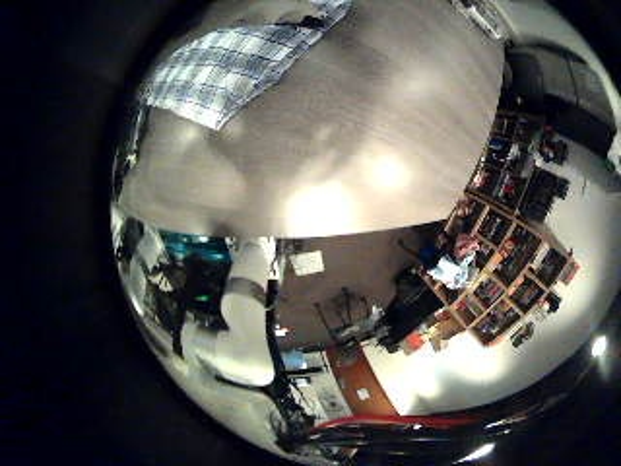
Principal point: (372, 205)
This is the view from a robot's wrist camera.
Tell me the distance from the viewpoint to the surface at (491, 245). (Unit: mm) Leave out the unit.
1323

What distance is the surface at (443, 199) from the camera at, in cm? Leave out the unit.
40.1

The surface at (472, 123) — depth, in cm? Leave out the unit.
32.2

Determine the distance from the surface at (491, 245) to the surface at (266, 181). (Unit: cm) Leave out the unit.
195.6

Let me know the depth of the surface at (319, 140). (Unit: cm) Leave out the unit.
20.9

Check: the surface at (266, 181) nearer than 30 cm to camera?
yes

